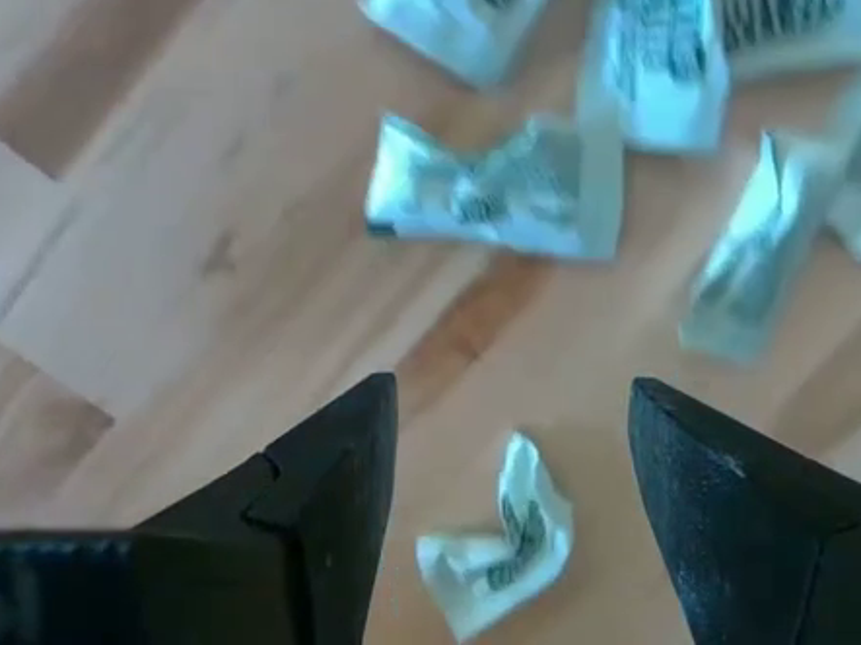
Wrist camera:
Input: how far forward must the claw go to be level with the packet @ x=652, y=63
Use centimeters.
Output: 6.1 cm in the pointing direction.
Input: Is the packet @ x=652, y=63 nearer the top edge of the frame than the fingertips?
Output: Yes.
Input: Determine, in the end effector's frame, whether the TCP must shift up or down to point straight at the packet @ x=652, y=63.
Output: Go up.
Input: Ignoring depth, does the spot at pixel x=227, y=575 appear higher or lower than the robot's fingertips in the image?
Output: In the image, the spot at pixel x=227, y=575 appears lower than the robot's fingertips.
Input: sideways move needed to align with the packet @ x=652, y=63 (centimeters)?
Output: That's 3.3 cm right.
